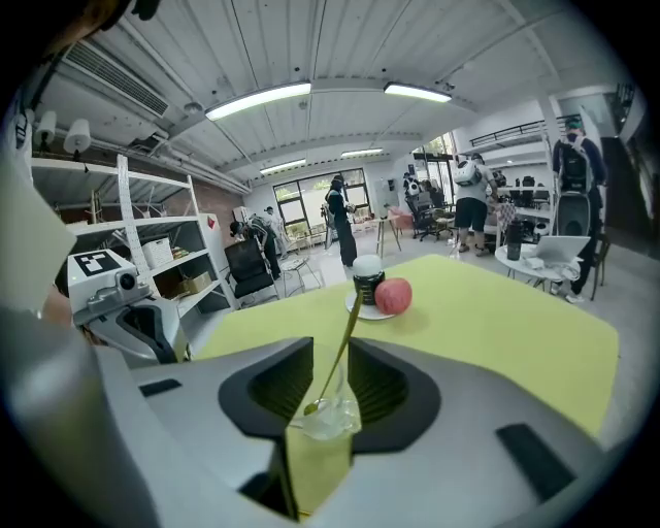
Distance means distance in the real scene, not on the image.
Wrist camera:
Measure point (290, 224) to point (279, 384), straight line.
Approx. 4197mm.

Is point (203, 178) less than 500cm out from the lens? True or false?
True.

